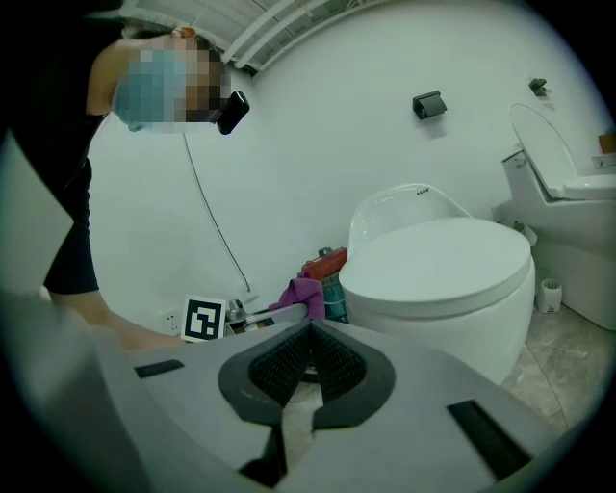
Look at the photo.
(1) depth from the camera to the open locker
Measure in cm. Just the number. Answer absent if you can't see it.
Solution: absent
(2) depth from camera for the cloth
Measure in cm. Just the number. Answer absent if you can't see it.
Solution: 23.1
